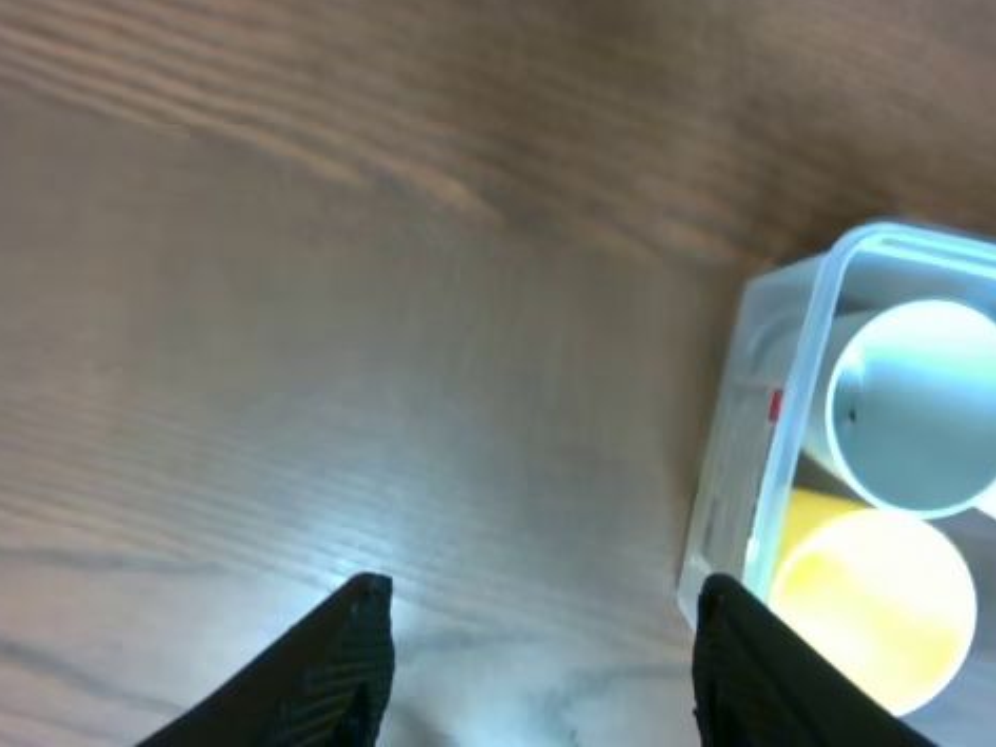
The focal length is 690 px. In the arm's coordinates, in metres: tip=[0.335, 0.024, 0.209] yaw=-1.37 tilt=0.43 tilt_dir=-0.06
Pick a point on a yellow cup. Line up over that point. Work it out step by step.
Yellow cup: pixel (872, 581)
Spot straight below the gripper: (471, 425)
Offset right in the image ≈ 0.155 m
Offset up in the image ≈ -0.054 m
Image right, in the arm's axes = (cos(yaw), sin(yaw)) = (cos(-1.37), sin(-1.37)) = (0.199, -0.980)
Image up, in the arm's axes = (-sin(yaw), cos(yaw)) = (0.980, 0.199)
Move = offset right × image right + offset up × image up = 0.155 × (0.199, -0.980) + (-0.054) × (0.980, 0.199) = (-0.022, -0.163) m
New position = tip + move = (0.335, 0.024) + (-0.022, -0.163) = (0.313, -0.139) m
Length of the move = √((-0.022)² + (-0.163)²) = 0.164 m
Lined up to begin with (within 0.02 m)? 0.164 ≥ 0.02, so no
